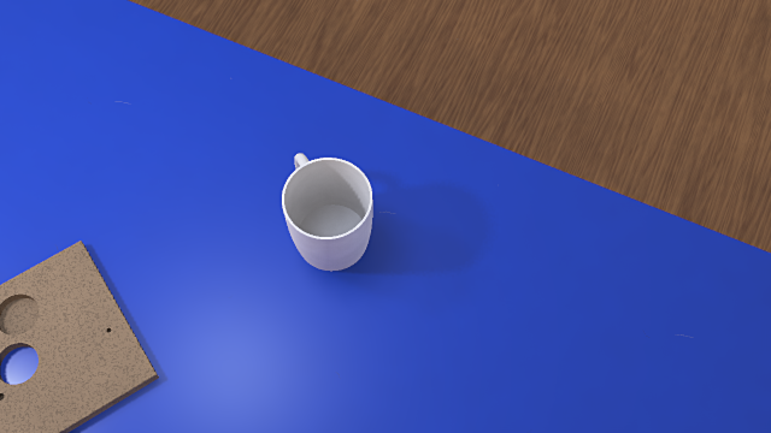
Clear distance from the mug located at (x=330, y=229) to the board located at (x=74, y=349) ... 0.176 m
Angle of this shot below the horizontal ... 66 deg
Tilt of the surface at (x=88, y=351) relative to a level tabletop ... 0 deg
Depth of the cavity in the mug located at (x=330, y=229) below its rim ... 0.089 m
